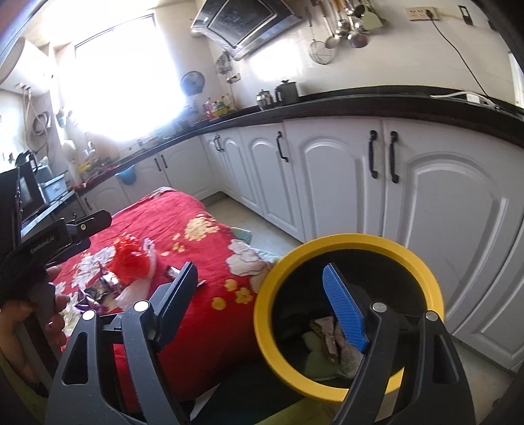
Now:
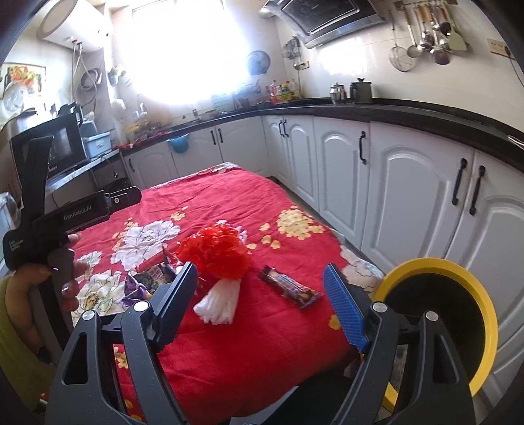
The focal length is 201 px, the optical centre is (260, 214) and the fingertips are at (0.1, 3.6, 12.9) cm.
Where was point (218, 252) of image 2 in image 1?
[124, 258]
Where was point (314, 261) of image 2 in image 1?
[206, 256]
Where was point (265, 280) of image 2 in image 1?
[168, 277]
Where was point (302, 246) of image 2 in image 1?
[198, 245]
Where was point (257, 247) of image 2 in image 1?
[169, 254]
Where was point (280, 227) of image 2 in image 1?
[186, 234]
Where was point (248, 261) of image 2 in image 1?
[147, 262]
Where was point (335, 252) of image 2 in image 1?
[224, 246]
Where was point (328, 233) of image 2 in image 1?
[223, 231]
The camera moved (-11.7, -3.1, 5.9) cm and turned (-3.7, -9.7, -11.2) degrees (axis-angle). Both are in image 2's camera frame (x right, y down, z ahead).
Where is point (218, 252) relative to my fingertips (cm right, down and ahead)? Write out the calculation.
In image 1: (124, 258)
Lens distortion: too large to triangulate
Estimated depth ≈ 21.6 cm
Right of the camera ≈ -4.6 cm
Down from the camera ≈ 4.3 cm
From the fingertips = (right, down, depth) - fingertips = (-4.6, 4.3, 21.6) - (0.1, 3.6, 12.9) = (-4.7, 0.7, 8.7) cm
Would closing now pinch that exact spot? no
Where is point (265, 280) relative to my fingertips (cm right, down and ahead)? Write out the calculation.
In image 1: (168, 277)
Lens distortion: too large to triangulate
Estimated depth ≈ 24.9 cm
Right of the camera ≈ 0.7 cm
Down from the camera ≈ 8.5 cm
From the fingertips = (right, down, depth) - fingertips = (0.7, 8.5, 24.9) - (0.1, 3.6, 12.9) = (0.6, 4.9, 12.0) cm
Would closing now pinch that exact spot? no
